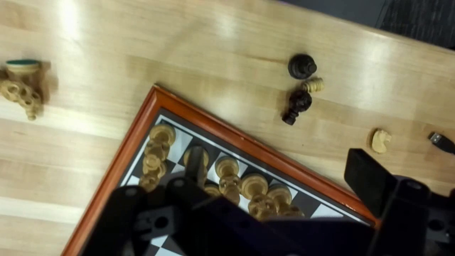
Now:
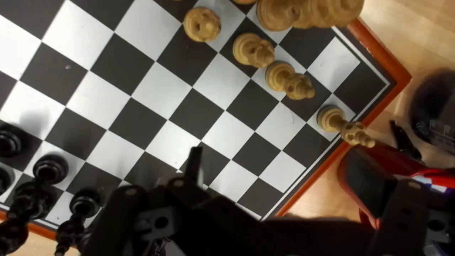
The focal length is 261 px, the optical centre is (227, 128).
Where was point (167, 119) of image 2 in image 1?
out of view
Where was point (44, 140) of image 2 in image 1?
out of view
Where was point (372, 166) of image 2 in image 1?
on the gripper
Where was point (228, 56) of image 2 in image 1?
hidden
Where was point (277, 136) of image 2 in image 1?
out of view
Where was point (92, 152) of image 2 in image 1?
out of view
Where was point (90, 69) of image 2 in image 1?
[162, 248]
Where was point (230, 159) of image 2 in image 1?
out of view
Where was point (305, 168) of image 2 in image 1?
out of view
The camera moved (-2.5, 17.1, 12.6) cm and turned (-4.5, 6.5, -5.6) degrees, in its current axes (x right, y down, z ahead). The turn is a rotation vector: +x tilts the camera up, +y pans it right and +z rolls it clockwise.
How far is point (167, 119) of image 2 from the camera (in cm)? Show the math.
Same point in image 1: out of view, so can't triangulate
Depth by eye ≈ 25.0 cm
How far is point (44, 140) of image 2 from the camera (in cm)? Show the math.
Same point in image 1: out of view, so can't triangulate
Depth by eye ≈ 23.7 cm
